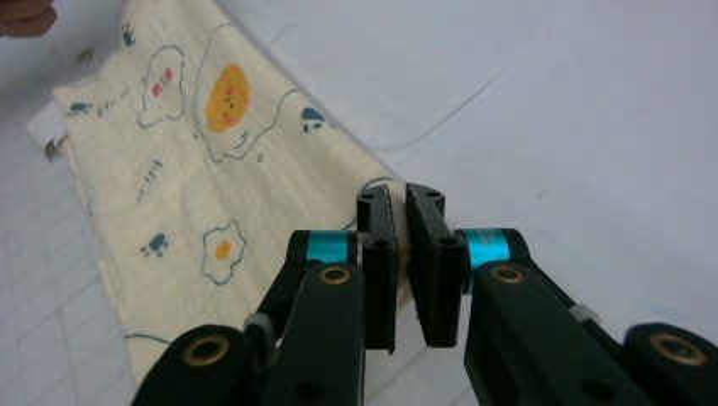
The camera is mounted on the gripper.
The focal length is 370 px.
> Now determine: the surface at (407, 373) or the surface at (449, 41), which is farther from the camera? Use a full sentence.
In terms of distance to the camera, between the surface at (407, 373) and the surface at (449, 41) the larger belongs to the surface at (449, 41).
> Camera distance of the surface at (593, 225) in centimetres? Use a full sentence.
By my estimate, the surface at (593, 225) is 14.3 centimetres from the camera.
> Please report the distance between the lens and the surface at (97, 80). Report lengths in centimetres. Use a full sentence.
From the lens, the surface at (97, 80) is about 29.2 centimetres away.
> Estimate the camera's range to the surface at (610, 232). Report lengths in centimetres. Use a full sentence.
Measured from the camera, the surface at (610, 232) is 14.0 centimetres away.
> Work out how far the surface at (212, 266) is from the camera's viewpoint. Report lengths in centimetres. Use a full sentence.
In camera coordinates, the surface at (212, 266) has a depth of 18.3 centimetres.
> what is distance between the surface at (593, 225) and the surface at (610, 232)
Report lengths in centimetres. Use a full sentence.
The segment joining the surface at (593, 225) and the surface at (610, 232) has a length of 0.6 centimetres.
